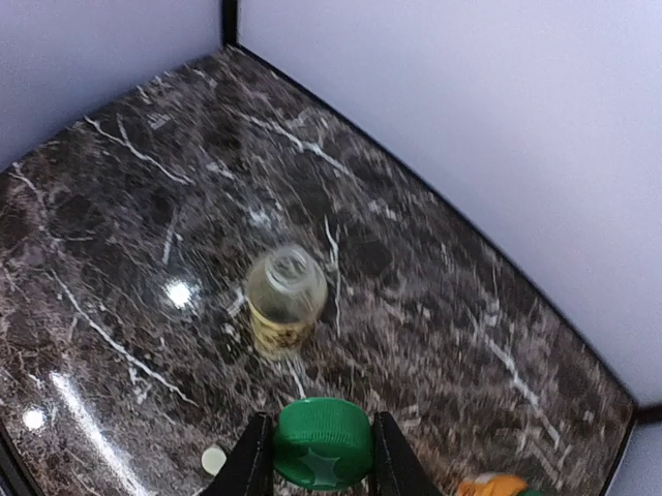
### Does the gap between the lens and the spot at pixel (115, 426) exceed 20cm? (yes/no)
Yes.

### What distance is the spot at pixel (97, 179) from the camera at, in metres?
About 0.471m.

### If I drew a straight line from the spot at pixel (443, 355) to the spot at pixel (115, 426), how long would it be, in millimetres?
About 415mm.

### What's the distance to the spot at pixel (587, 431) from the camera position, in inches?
About 15.8in.

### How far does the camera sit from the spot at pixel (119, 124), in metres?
About 0.528m.

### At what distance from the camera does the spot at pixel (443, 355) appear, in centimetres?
About 43.2cm.

